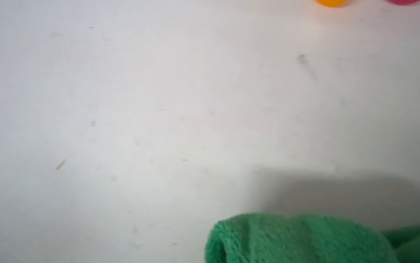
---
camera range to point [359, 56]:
11.9 cm
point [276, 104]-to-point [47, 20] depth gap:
7.2 cm
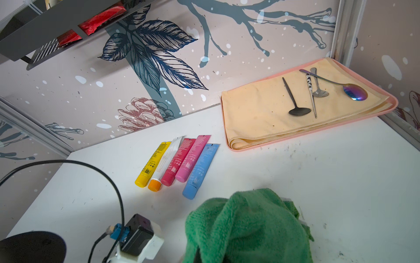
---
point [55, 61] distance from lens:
47.8 cm
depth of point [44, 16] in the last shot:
25.4 cm
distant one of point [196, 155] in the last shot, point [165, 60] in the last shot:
Point [165, 60] in the last shot
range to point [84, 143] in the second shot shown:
70.7 cm
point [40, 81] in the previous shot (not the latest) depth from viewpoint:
18.0 cm
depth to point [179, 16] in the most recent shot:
42.8 cm
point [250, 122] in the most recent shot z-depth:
41.2 cm
